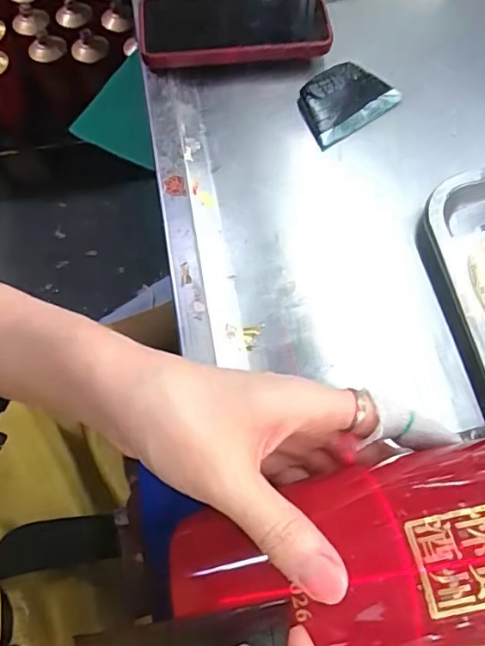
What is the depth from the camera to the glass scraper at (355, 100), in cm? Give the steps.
Edge pixels: (313, 138), (396, 89)
Actual size across the view ~ 8.4 cm
Size in pixels = sqrt((396 - 313)**2 + (138 - 89)**2) = 96 px
Focal length ~ 500 px
Distance from the camera = focal length * actual size / size in pixels = 500 * 8.4 / 96 = 43.8 cm
